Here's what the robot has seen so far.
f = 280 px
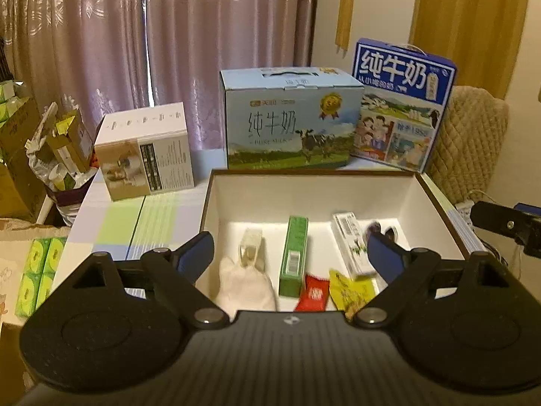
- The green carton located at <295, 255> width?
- roughly 3.1cm
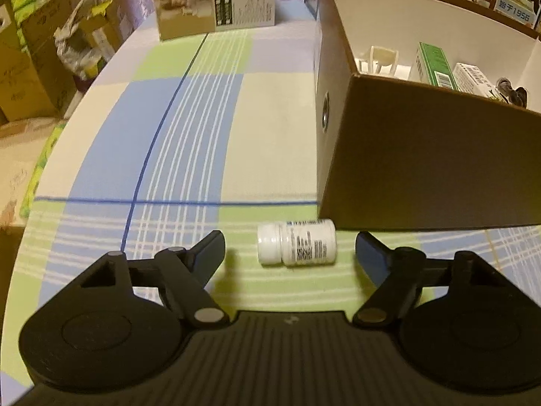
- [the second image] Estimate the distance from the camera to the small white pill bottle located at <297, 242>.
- Somewhere near 16.0cm.
